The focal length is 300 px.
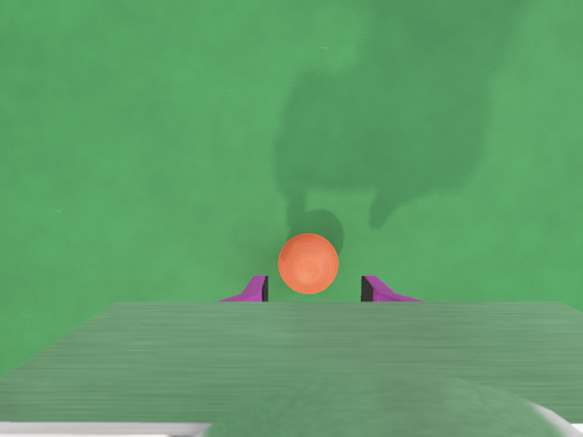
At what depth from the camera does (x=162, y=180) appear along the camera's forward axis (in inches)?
7.67

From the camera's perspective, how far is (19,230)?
0.656ft

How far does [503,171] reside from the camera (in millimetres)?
189

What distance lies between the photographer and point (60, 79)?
0.192m

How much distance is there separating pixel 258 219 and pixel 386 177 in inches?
3.47

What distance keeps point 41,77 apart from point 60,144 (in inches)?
1.73

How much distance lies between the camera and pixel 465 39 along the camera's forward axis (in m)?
0.184

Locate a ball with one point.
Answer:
(308, 263)

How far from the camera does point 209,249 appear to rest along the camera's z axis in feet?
0.648

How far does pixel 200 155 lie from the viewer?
0.633 ft

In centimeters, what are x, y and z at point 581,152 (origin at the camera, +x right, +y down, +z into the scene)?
(18.4, -4.2, 18.7)

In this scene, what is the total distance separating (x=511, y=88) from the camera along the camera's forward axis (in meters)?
0.185

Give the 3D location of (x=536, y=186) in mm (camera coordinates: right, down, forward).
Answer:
(157, -21, 189)

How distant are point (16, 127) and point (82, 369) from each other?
0.746ft

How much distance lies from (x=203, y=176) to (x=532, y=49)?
221mm
